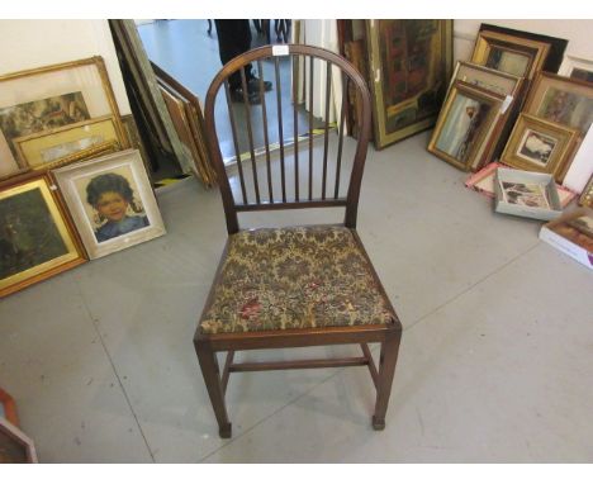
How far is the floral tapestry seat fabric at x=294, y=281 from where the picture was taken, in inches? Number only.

51.2

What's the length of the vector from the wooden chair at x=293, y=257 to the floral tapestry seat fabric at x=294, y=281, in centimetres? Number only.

9.0

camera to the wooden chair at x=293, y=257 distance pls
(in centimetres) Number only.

136.8

